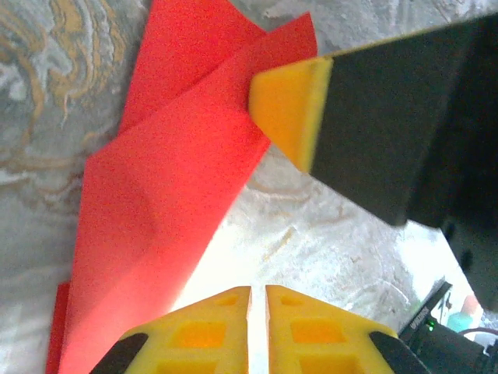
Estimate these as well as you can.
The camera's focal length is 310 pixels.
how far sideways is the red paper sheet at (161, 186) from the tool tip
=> Looks like 3 centimetres to the left.
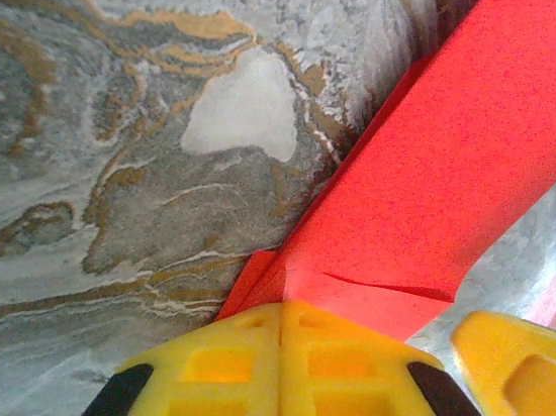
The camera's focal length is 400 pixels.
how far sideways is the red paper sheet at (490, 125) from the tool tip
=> Looks like 5 centimetres to the right.
